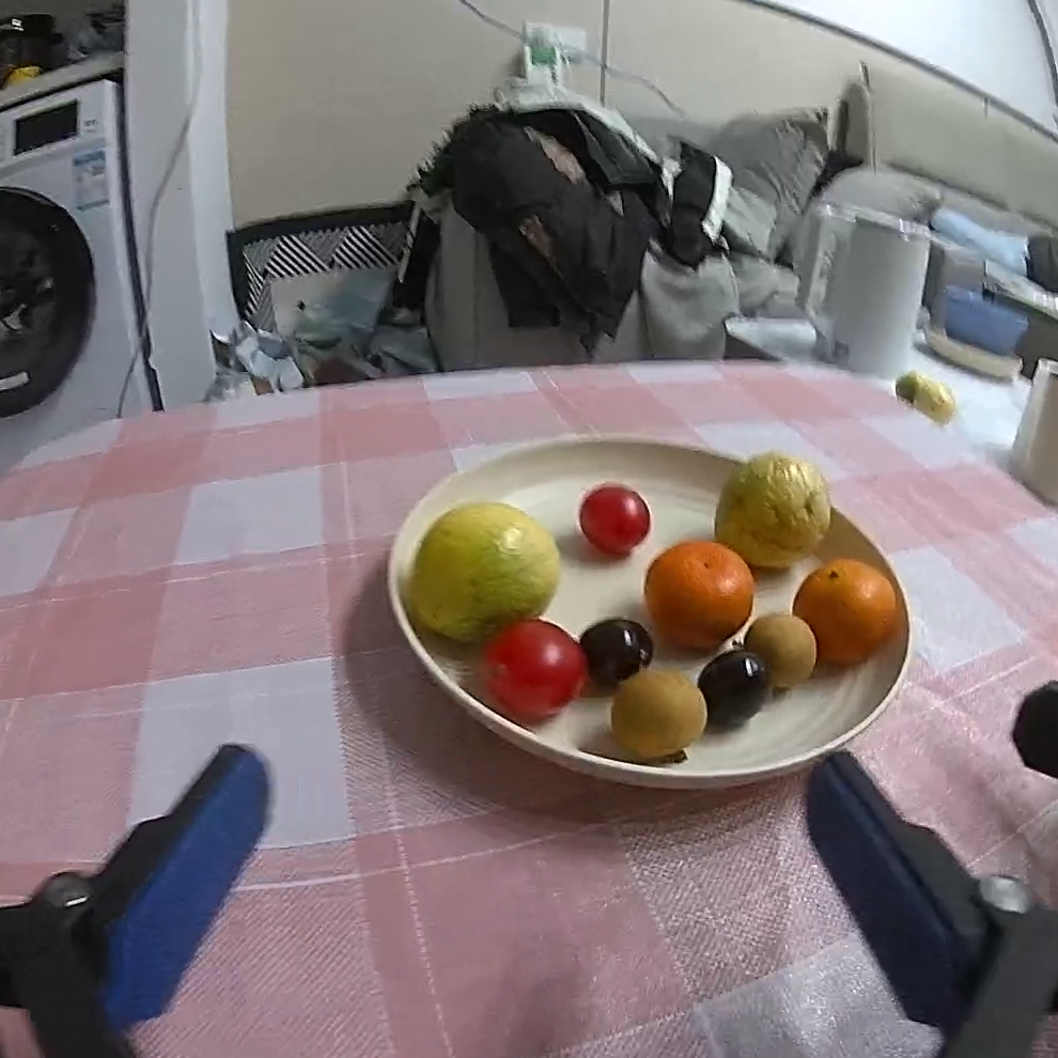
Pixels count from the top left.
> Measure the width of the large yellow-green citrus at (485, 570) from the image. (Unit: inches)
2 in
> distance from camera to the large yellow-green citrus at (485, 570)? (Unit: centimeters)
21 cm
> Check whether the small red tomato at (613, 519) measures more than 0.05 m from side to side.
no
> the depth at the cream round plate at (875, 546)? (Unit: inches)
10 in
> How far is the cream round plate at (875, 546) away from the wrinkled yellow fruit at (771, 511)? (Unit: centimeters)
5 cm
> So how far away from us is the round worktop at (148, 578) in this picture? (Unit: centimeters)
26 cm
